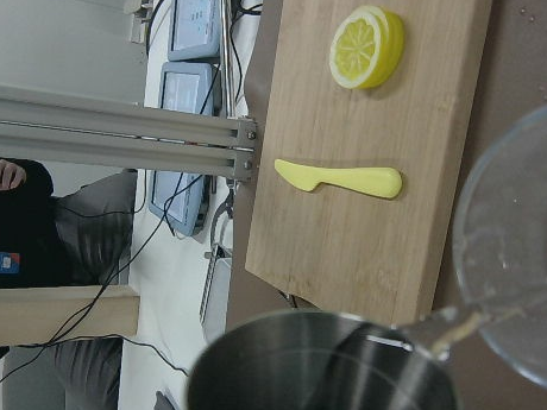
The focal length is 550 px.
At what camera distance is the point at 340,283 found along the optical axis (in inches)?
17.90

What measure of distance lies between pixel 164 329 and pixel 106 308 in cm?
17.3

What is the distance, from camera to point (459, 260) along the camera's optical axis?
0.486 feet

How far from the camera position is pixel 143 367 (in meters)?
1.181

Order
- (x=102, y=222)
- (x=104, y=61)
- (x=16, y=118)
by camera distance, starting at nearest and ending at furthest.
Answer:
(x=16, y=118)
(x=102, y=222)
(x=104, y=61)

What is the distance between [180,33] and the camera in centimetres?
101.0

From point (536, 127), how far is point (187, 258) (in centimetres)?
91.3

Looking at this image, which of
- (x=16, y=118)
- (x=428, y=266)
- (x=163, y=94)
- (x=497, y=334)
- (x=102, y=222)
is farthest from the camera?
(x=102, y=222)

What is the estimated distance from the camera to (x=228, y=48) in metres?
0.812

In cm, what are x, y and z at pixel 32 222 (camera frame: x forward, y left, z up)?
(144.5, 63.7, -4.7)

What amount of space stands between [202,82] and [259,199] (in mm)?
404

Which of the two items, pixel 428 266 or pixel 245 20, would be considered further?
pixel 245 20

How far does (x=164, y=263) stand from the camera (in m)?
1.105

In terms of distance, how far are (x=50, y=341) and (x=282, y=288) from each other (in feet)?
2.621

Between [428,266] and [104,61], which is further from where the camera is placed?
[104,61]

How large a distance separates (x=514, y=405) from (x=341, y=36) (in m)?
0.288

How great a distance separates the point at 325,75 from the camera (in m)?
0.486

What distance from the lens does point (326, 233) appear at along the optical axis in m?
0.473

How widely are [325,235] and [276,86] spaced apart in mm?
169

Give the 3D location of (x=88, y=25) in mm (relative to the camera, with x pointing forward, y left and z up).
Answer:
(2299, 774, 752)

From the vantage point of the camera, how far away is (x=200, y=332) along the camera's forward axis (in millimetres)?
948

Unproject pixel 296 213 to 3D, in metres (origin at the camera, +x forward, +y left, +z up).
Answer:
(0.512, -0.021, -0.008)

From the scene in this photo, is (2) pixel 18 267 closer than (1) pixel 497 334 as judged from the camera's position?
No
